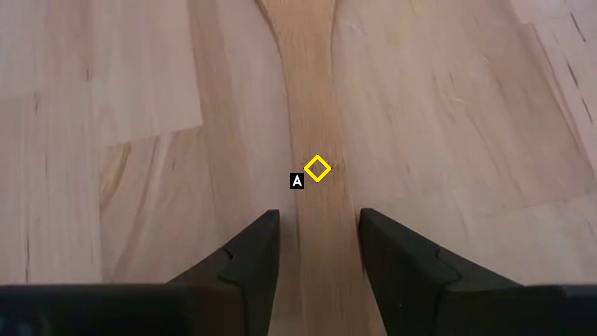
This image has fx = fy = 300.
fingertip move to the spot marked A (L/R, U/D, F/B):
3 millimetres left, then 17 millimetres up, then 8 millimetres forward
